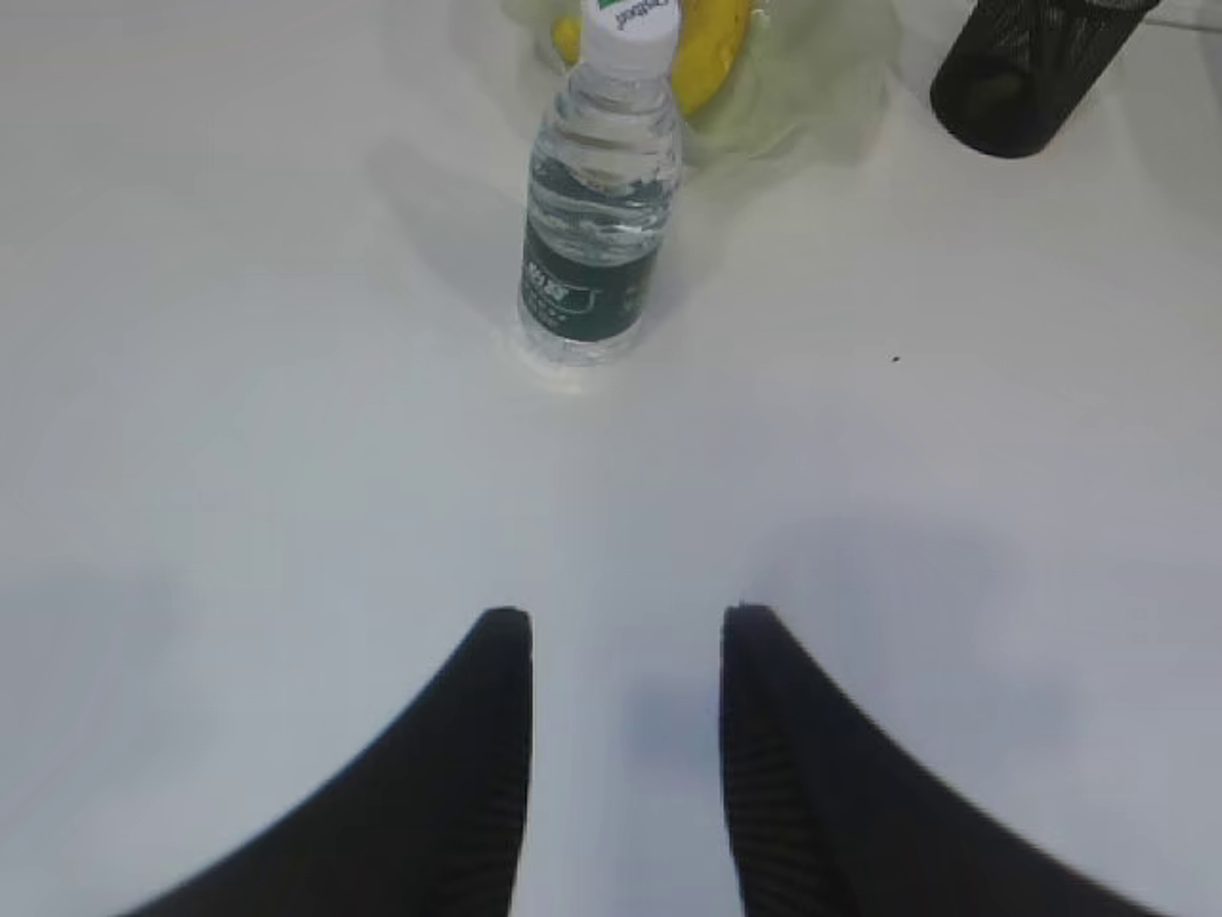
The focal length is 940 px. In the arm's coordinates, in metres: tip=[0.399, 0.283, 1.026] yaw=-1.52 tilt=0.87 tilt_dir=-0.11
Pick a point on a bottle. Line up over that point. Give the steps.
Bottle: at (602, 211)
Where the gripper would land: (488, 836)
Error right in the picture ≈ 0.022 m
Error up in the picture ≈ 0.207 m
Picture right, in the arm's axes = (cos(yaw), sin(yaw)) = (cos(-1.52), sin(-1.52)) = (0.051, -0.999)
Picture up, in the arm's axes = (-sin(yaw), cos(yaw)) = (0.999, 0.051)
Move = error right * picture right + error up * picture up = 0.022 * (0.051, -0.999) + 0.207 * (0.999, 0.051) = (0.208, -0.011) m
Target = tip + move = (0.399, 0.283) + (0.208, -0.011) = (0.607, 0.272) m
Distance to move = sqrt(0.208^2 + (-0.011)^2) = 0.208 m
Lined up to begin with (within 0.02 m)? 0.208 >= 0.02, so no
